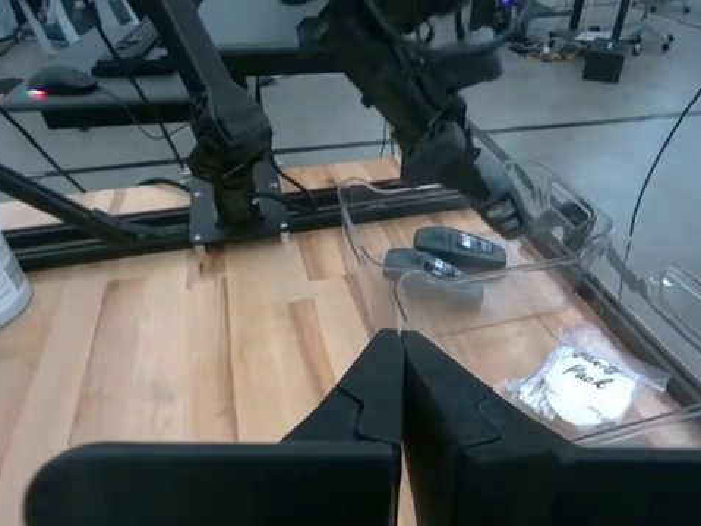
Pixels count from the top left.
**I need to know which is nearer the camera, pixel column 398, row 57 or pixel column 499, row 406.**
pixel column 499, row 406

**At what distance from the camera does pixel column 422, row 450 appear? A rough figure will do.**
approx. 8 cm

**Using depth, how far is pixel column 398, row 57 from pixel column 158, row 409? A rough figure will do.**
approx. 36 cm

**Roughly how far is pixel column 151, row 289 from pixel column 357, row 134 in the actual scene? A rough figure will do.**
approx. 258 cm

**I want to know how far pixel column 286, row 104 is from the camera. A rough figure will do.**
approx. 337 cm

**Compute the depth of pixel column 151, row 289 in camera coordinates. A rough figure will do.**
approx. 55 cm

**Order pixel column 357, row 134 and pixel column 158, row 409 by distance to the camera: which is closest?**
pixel column 158, row 409

